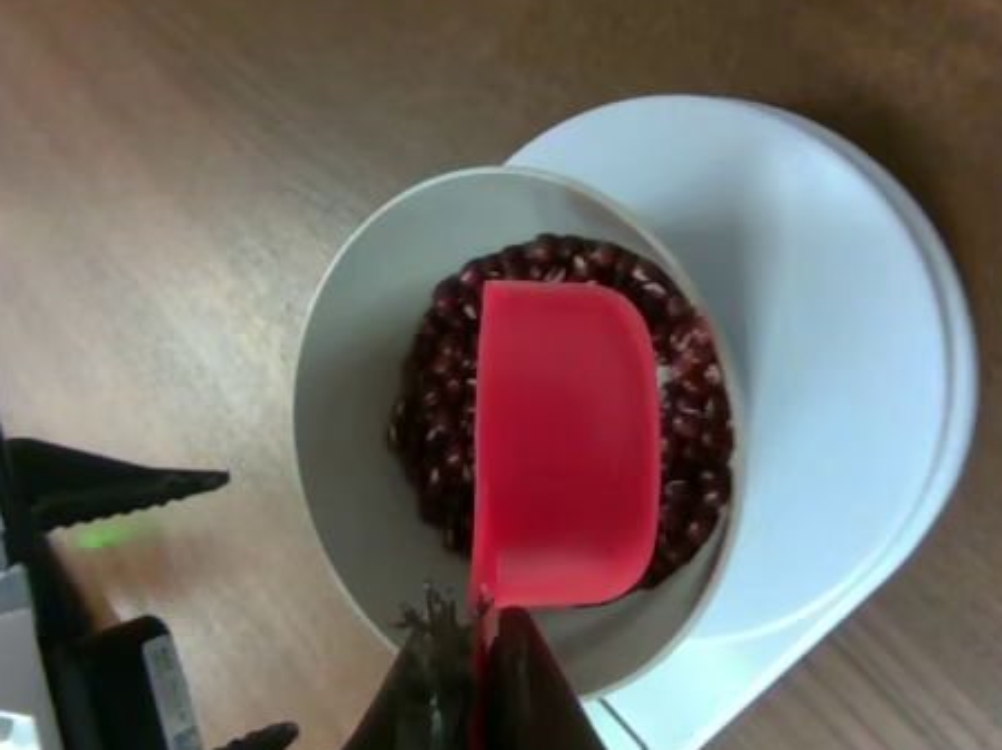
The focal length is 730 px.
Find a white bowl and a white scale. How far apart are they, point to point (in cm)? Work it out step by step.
White bowl: at (372, 526), depth ≈ 17.8 cm
White scale: at (798, 234), depth ≈ 16.4 cm
Difference in the image plane ≈ 12.1 cm
Depth difference = 17.8 - 16.4 = 1.4 cm
Distance = sqrt(difference in the image plane^2 + depth difference^2) = sqrt(12.1^2 + 1.4^2) = 12.2 cm
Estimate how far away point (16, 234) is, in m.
0.457
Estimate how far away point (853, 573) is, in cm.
16.5
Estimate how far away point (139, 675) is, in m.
0.156
